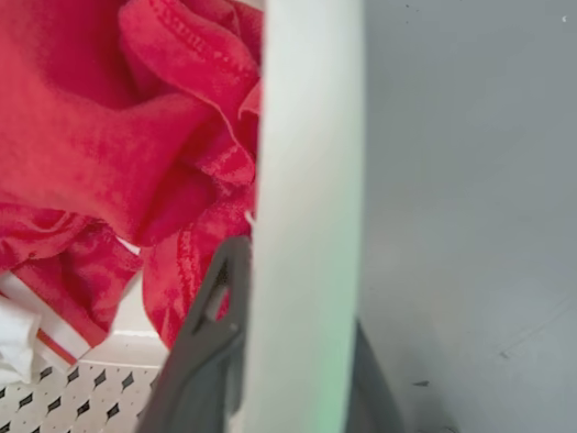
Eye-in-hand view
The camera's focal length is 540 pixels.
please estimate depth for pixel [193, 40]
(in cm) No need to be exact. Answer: About 15 cm.
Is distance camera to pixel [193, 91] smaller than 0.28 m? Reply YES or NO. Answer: YES
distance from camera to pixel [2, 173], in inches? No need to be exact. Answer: Maybe 6 in.
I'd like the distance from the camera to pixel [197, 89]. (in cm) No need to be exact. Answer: Approximately 16 cm.
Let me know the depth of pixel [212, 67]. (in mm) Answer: It's roughly 153 mm from the lens.
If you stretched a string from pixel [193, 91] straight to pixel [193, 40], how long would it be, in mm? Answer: Roughly 14 mm in a straight line.
